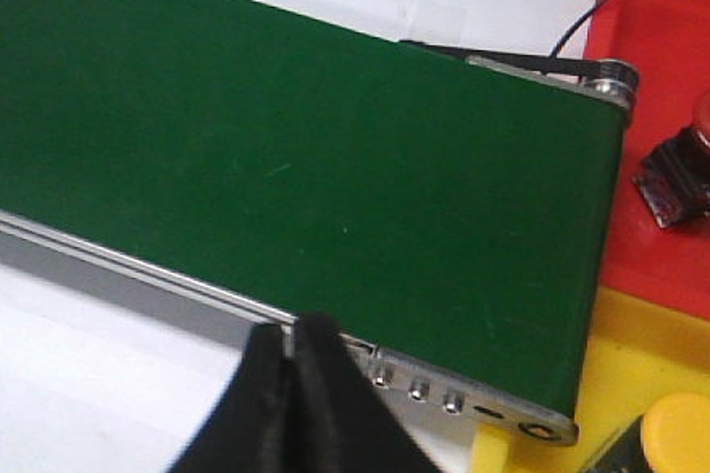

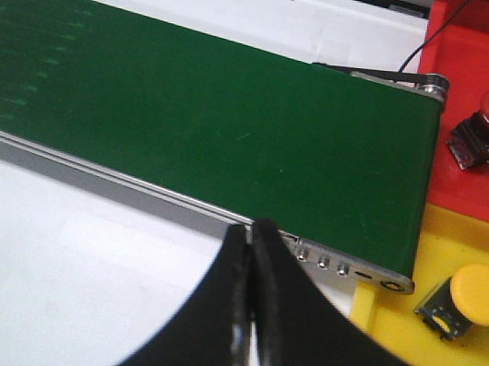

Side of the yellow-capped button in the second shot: right.
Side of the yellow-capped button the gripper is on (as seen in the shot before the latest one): left
